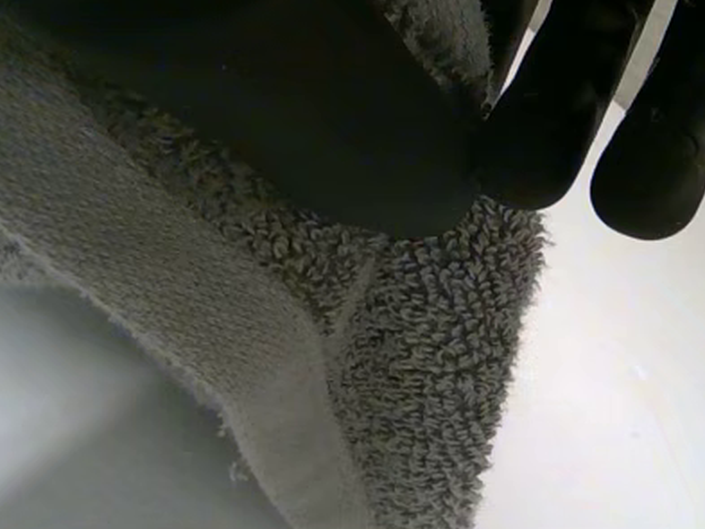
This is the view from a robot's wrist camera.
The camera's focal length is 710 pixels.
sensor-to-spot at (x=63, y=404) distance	20.1 cm
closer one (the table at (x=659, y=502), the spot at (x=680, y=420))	the table at (x=659, y=502)
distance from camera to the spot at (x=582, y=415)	30.4 cm
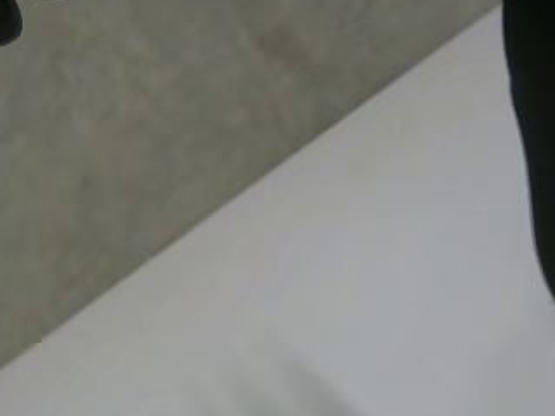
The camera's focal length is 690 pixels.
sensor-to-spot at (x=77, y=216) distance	65.4 cm
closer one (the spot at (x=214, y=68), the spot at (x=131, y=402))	the spot at (x=131, y=402)
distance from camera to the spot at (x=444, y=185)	52.9 cm
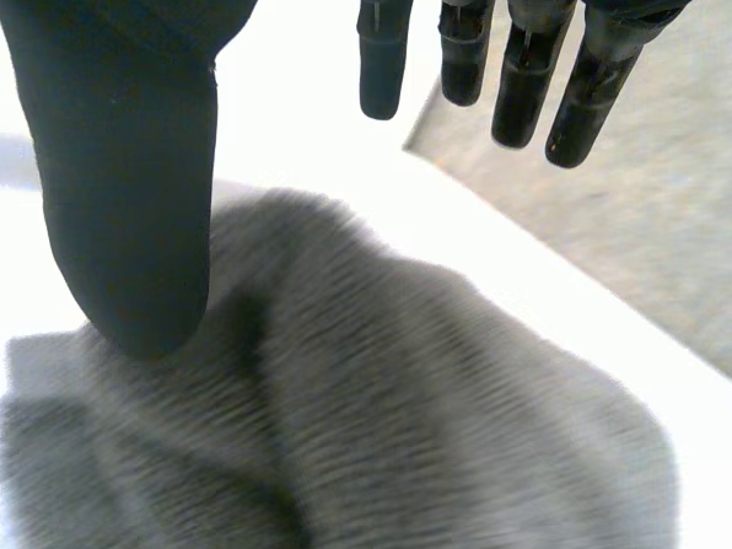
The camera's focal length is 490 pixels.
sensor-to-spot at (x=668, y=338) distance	59.4 cm
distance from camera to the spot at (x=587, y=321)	54.2 cm
